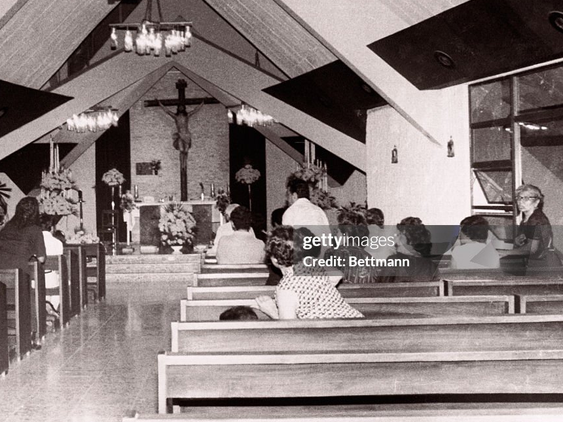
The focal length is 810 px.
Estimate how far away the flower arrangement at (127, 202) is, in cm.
1477.3
